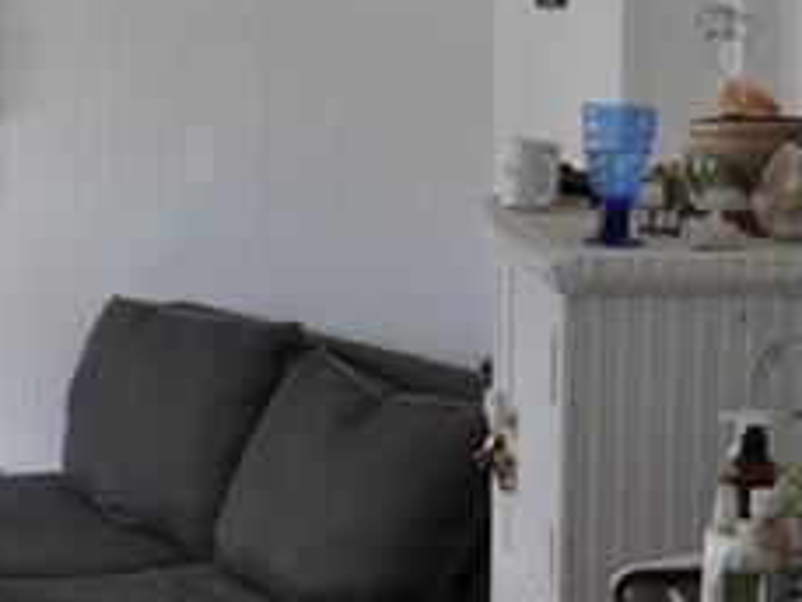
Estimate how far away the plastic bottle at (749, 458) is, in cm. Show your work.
Endpoints: (762, 411), (741, 519)
Physical size ≈ 10.9 cm
Size in the image = √((762 − 741)² + (519 − 411)²) = 110 px
Focal length ≈ 1750 px
Depth = focal length × physical size / size in the image = 1750 × 10.9 / 110 = 173.4 cm
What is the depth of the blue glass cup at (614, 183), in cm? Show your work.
Endpoints: (619, 102), (619, 247)
Physical size ≈ 17.8 cm
Size in the image = 247 − 102 = 145 px
Depth = focal length × physical size / size in the image = 1750 × 17.8 / 145 = 214.8 cm
